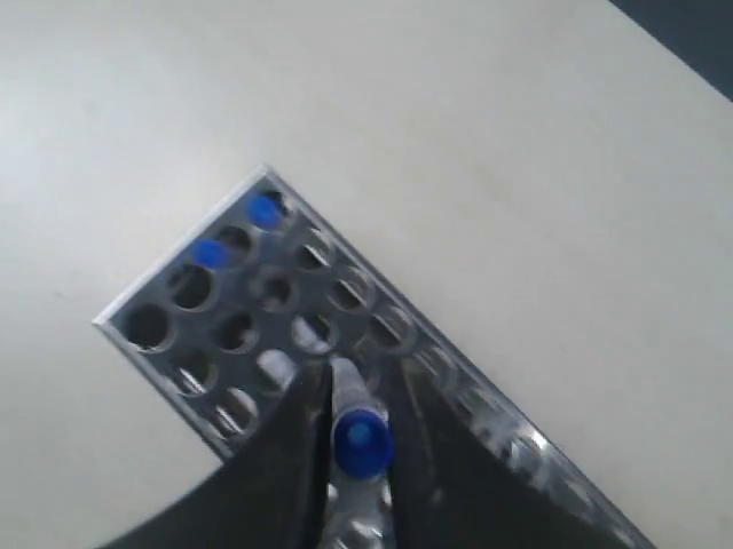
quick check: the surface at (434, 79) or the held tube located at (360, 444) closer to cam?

The held tube located at (360, 444).

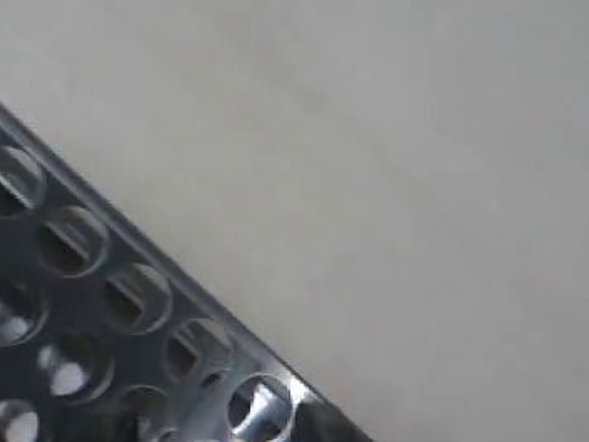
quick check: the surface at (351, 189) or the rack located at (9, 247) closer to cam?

The rack located at (9, 247).

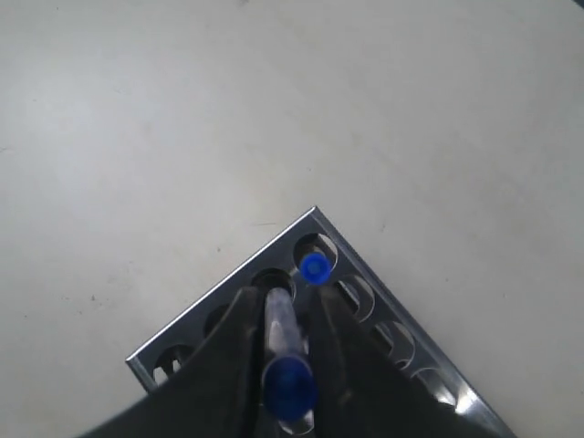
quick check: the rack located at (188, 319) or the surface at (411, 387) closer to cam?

The surface at (411, 387).

